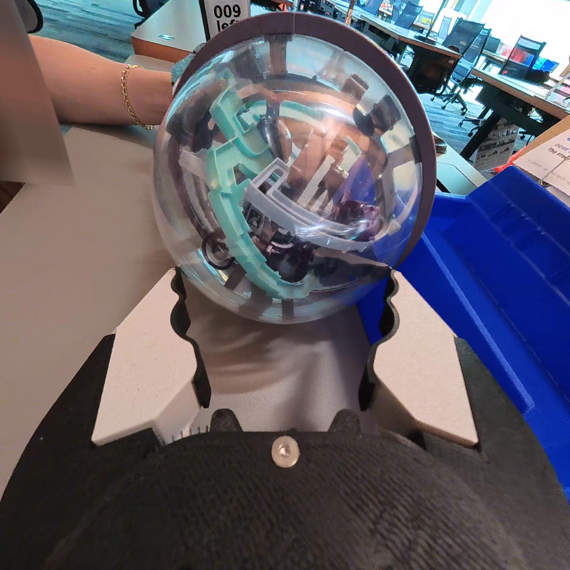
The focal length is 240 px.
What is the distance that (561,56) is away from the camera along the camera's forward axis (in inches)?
160.59

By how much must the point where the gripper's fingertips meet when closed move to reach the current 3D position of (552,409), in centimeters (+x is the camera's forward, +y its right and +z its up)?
(5.8, 23.5, -12.4)

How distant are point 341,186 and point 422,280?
84 millimetres

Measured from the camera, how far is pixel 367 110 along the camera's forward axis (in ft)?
0.331

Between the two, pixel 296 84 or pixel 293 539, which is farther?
pixel 296 84

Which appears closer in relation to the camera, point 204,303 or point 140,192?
point 204,303

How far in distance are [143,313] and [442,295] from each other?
0.146 m

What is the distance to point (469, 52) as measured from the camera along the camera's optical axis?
3.679 metres

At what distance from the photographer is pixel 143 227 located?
23.4cm

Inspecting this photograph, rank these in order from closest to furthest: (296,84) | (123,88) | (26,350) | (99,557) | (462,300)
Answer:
(99,557)
(296,84)
(462,300)
(26,350)
(123,88)

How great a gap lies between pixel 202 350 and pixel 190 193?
0.116 m

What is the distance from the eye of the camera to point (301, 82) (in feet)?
0.323

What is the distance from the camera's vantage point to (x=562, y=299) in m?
0.229

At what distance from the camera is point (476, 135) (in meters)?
1.929

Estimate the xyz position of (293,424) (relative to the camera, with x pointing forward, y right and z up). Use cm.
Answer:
(16.2, 0.6, -9.4)

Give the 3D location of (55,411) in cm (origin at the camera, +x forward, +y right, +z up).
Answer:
(6.0, -5.8, -3.2)

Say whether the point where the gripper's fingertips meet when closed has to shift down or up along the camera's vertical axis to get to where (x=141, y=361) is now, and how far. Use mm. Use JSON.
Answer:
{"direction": "down", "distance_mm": 38}

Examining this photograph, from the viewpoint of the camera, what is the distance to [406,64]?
339.3 cm

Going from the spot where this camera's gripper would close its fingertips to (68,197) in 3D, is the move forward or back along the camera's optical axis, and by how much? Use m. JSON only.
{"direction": "forward", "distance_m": 0.083}

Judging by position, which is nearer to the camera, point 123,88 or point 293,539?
point 293,539

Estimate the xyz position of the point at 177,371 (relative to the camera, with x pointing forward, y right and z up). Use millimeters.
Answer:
(70, -31, -25)

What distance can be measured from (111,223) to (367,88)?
0.238 metres

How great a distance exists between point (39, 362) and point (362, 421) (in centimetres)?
21.7

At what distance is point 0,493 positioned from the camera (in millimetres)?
116

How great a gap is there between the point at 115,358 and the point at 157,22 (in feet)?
3.071

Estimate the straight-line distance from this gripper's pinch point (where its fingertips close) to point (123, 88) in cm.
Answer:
31.0

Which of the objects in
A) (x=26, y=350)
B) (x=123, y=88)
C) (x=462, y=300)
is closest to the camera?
(x=462, y=300)
